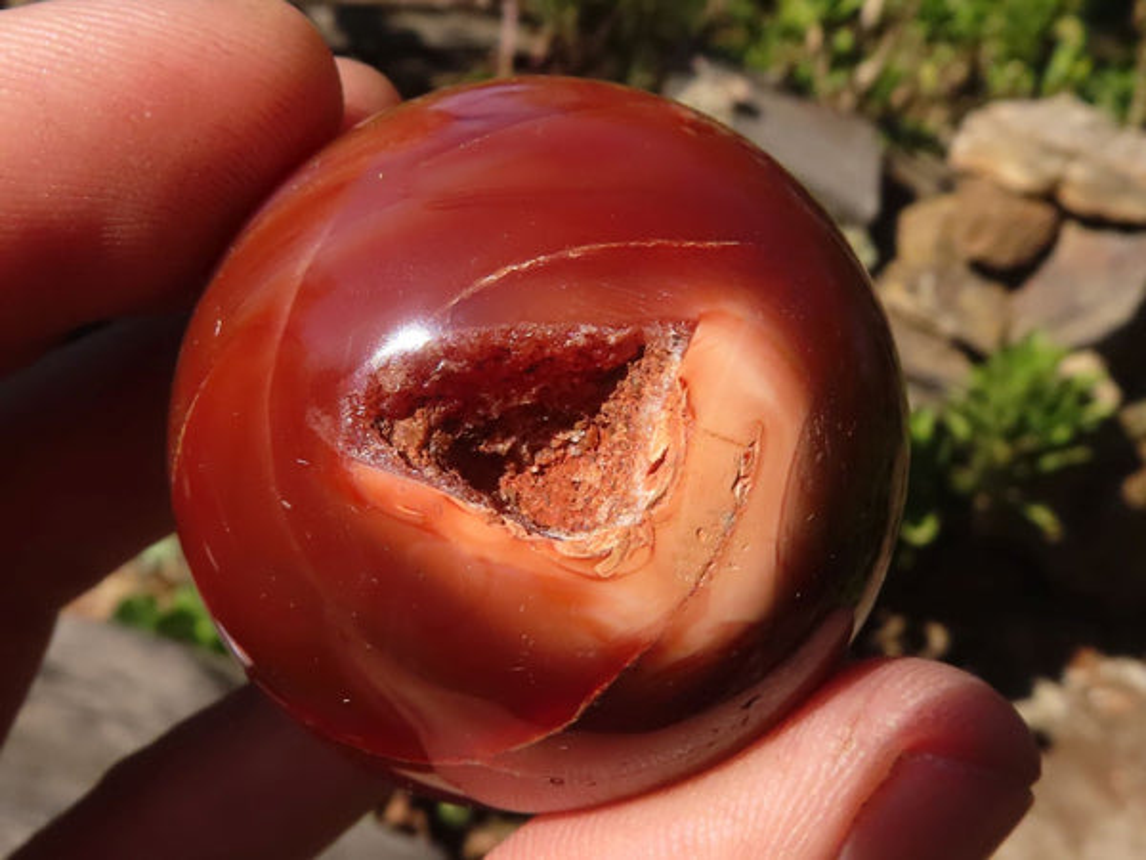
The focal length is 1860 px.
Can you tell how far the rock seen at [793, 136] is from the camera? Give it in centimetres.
roughly 134.0 cm
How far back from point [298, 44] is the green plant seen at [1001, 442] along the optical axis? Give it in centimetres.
roughly 43.5 cm
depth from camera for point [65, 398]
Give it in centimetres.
roughly 77.9 cm
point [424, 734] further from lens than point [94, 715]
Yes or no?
no
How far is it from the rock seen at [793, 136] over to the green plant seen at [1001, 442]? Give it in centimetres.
roughly 30.4 cm
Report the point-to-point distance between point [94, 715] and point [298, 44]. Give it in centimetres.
roughly 42.1 cm
